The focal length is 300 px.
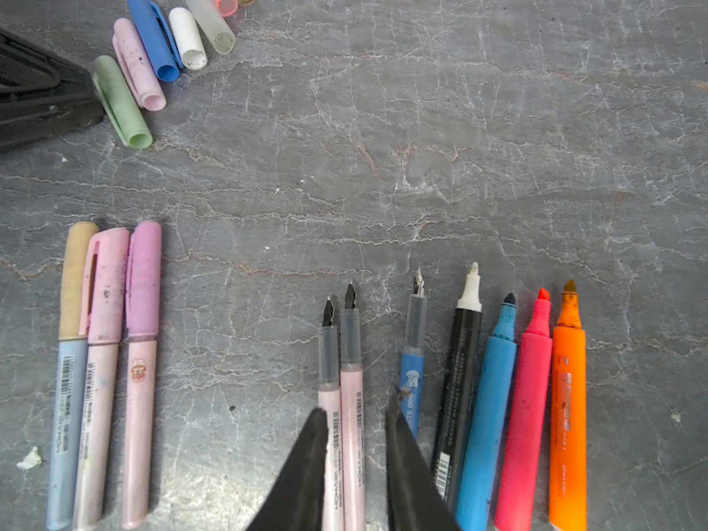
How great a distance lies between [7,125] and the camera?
0.455ft

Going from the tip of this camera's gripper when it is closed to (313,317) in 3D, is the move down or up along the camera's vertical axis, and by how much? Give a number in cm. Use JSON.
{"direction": "up", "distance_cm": 2.1}

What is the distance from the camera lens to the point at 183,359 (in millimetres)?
163

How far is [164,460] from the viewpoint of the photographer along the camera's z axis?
15.4cm

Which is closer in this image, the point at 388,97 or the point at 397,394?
the point at 397,394

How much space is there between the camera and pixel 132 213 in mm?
177

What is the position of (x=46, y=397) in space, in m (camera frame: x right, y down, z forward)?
(-0.161, 0.064, 0.156)

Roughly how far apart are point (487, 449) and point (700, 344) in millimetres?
152

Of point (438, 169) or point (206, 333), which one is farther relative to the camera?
point (438, 169)

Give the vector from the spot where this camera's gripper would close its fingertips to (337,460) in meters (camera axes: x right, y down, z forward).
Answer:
(-0.008, 0.042, 0.055)

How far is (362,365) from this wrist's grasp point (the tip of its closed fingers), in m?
0.07

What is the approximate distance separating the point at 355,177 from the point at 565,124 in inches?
5.98

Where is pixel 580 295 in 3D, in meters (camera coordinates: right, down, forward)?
(0.138, 0.017, 0.185)

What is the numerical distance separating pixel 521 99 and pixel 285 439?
0.829 feet

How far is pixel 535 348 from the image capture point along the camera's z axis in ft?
0.54

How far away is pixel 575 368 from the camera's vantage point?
16.1cm

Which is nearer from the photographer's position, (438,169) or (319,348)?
(319,348)

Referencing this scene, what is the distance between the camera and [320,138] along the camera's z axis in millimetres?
195

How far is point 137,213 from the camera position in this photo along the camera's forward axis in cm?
17.8

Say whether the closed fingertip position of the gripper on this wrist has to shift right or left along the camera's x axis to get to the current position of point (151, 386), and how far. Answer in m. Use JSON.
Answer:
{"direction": "left", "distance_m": 0.103}

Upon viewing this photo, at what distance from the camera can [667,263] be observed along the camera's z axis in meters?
0.19

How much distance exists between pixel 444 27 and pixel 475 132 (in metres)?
0.08

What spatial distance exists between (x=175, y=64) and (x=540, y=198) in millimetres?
247

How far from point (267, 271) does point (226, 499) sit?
0.11 meters

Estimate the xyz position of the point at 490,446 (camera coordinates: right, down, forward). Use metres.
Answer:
(0.067, 0.083, 0.151)
